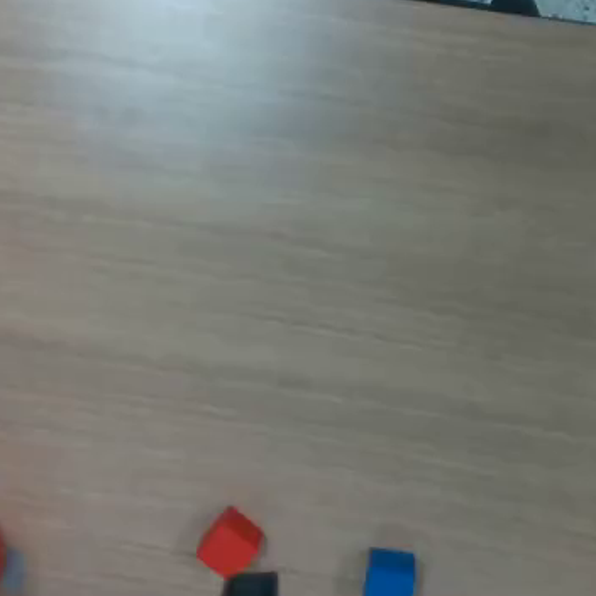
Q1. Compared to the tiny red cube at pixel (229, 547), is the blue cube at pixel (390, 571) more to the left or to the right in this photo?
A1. right

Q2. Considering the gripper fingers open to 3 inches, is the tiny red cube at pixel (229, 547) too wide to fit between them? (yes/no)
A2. No

